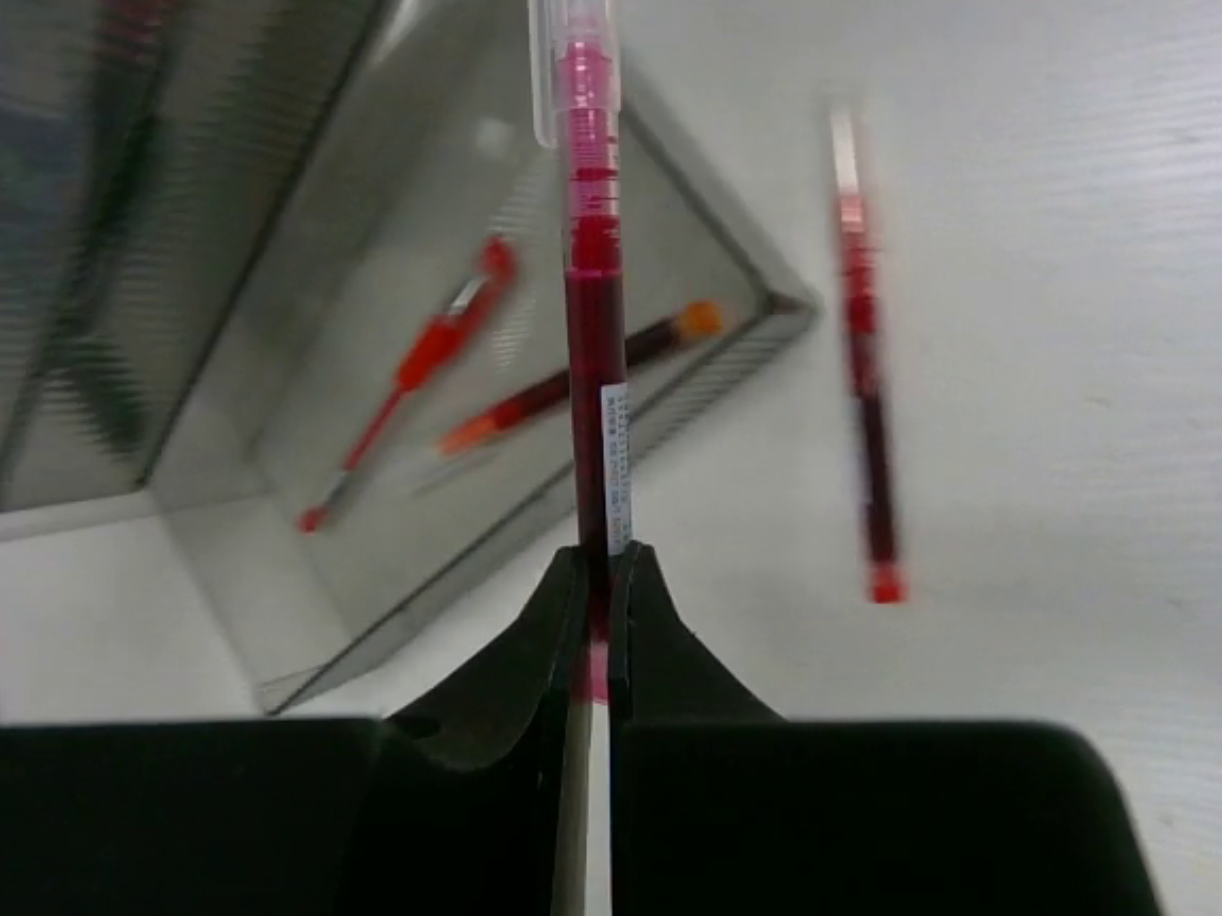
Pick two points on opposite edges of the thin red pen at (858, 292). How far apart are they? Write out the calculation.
True span ≈ 14.1 cm
Endpoints: (841, 103), (888, 602)
Span in pixels = √((888 - 841)² + (602 - 103)²) = 501 px
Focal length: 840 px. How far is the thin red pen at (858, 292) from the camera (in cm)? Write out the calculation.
Depth = focal length · true span / span in pixels = 840 · 14.1 / 501 = 23.6 cm
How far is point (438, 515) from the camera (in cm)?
31.9
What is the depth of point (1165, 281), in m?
0.200
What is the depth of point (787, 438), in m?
0.249
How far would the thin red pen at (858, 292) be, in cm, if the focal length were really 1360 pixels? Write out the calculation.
Depth = focal length · true span / span in pixels = 1360 · 14.1 / 501 = 38.3 cm
